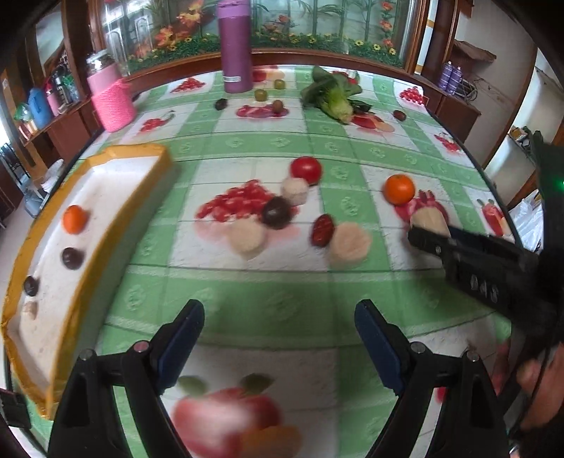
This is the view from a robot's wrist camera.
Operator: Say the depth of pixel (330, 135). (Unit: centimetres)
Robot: 27.4 centimetres
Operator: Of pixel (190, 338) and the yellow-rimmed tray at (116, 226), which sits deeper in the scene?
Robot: The yellow-rimmed tray at (116, 226)
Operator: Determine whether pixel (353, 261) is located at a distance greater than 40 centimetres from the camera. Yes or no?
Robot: No
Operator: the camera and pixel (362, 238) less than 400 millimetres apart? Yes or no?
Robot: Yes
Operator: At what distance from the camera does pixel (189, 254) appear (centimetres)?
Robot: 17.4 centimetres
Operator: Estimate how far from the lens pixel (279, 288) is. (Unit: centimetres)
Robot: 16.2 centimetres
